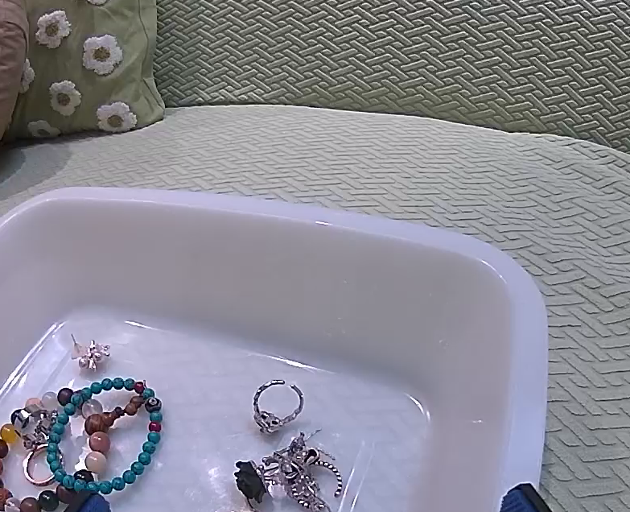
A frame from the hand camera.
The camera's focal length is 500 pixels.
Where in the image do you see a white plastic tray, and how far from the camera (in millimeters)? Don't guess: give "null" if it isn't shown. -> (514, 395), 140 millimeters
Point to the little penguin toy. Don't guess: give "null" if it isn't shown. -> null
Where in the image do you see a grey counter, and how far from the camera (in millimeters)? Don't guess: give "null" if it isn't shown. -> null
